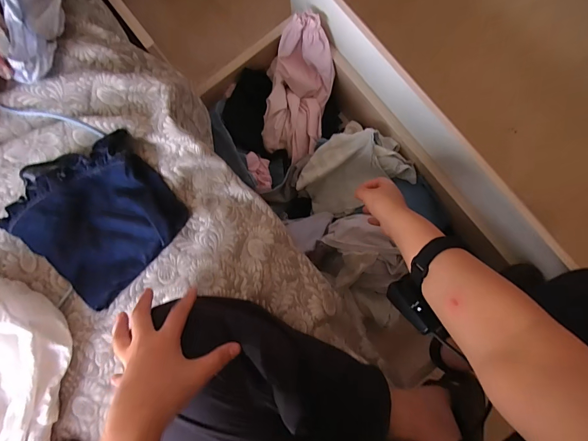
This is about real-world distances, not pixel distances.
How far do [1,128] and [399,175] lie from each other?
716 mm

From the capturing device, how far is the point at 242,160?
729 mm

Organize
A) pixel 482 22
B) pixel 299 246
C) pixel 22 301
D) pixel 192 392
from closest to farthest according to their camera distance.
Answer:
pixel 192 392
pixel 22 301
pixel 299 246
pixel 482 22

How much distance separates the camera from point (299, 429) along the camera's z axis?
387 millimetres

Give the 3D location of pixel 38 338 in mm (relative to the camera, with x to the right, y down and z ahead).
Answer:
(-338, 156, 475)

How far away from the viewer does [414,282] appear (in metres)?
0.41

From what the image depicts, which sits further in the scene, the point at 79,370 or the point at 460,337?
the point at 79,370

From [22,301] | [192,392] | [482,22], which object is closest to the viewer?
[192,392]

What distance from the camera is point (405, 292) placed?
0.42 meters

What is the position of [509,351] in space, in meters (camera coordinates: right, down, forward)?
(0.177, 0.108, 0.290)

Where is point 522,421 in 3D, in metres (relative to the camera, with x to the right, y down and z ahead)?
(0.170, 0.149, 0.263)

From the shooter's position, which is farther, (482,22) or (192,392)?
(482,22)

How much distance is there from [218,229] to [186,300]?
131 millimetres

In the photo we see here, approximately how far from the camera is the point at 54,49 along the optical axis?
1.694ft

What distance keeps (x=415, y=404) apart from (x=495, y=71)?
150.3 cm

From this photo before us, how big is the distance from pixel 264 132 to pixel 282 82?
0.374 ft

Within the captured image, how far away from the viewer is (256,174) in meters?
0.78

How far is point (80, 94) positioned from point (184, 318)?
378 mm

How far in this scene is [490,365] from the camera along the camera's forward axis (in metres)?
0.30

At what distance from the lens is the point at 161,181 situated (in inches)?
20.23

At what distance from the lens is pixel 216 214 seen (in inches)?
20.68

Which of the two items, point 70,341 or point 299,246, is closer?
point 70,341

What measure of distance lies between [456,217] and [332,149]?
296 millimetres
